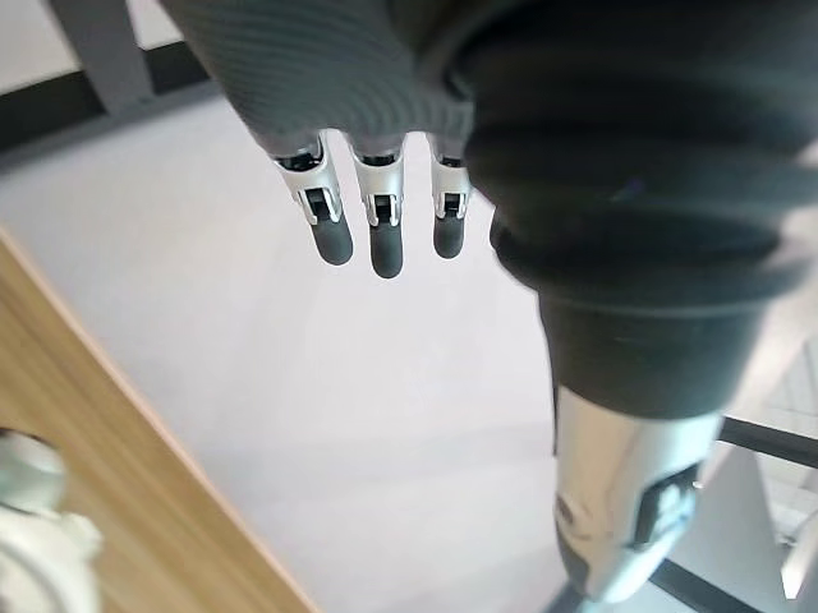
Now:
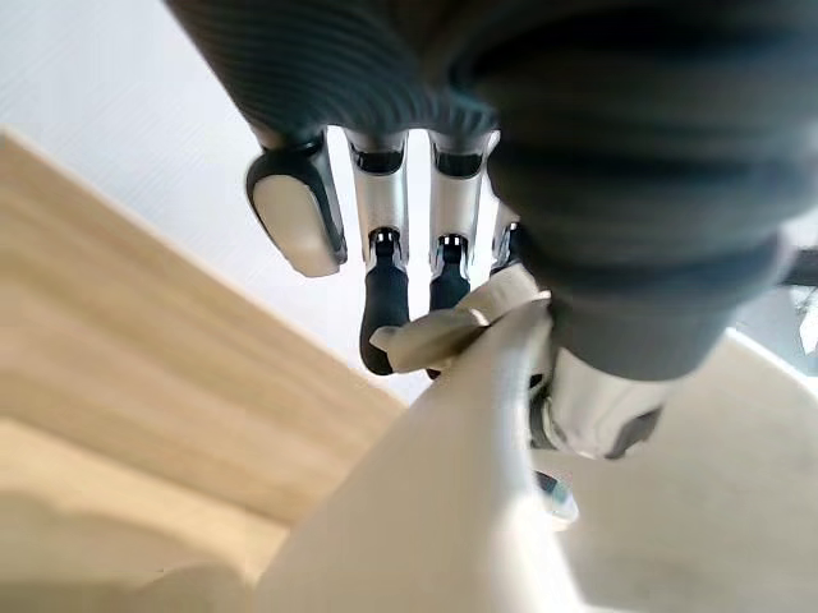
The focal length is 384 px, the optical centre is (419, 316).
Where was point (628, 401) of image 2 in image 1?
on the gripper
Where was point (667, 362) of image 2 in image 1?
on the gripper
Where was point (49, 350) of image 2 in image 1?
out of view
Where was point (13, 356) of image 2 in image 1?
out of view
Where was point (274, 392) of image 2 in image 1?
out of view
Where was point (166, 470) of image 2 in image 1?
out of view
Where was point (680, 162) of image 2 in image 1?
on the gripper
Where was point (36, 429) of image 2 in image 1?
out of view
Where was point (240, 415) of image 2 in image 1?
out of view
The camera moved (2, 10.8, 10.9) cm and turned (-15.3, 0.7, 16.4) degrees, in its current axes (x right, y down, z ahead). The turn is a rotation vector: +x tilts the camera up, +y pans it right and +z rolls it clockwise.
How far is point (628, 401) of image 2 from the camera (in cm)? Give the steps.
Same point in image 1: it moves with the camera, so can't triangulate
Depth by eye ≈ 6.8 cm
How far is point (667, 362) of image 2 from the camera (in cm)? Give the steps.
Same point in image 1: it moves with the camera, so can't triangulate
Depth by eye ≈ 6.1 cm
